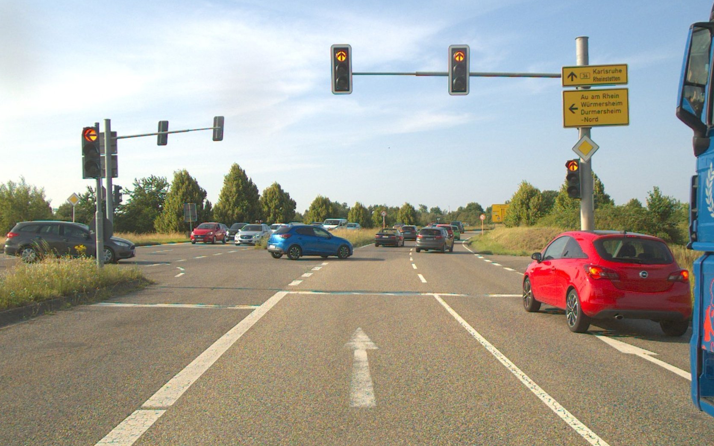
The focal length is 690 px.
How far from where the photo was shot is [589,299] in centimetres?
987

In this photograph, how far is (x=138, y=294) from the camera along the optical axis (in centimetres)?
1502

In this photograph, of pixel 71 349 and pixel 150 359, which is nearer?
pixel 150 359

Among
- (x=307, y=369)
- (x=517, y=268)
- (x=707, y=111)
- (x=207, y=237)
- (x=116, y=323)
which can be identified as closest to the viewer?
(x=707, y=111)

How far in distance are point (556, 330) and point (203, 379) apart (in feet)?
19.1

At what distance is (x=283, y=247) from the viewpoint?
29.4m

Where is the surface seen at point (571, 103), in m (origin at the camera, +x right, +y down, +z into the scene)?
(6.61, -3.51, 21.20)

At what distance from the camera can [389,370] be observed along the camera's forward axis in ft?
24.1

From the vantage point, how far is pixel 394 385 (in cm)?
653

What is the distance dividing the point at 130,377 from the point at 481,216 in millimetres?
71195

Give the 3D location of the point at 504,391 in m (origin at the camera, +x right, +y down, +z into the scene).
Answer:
(1.39, 1.51, 6.45)

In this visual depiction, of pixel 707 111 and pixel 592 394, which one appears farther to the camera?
pixel 592 394

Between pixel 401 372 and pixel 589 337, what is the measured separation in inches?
144

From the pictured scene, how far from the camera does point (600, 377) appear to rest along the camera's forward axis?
7.26 metres

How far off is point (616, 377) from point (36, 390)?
5.75m

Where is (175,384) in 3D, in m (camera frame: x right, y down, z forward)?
(-1.75, 1.48, 6.67)

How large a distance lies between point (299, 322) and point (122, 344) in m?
3.04

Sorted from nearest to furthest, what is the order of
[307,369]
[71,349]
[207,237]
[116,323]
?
[307,369]
[71,349]
[116,323]
[207,237]

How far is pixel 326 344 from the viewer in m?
8.91

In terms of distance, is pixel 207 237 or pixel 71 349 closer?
pixel 71 349

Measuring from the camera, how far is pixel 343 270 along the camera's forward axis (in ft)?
76.8

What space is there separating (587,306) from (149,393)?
6.34 metres

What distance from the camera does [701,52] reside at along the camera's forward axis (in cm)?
487
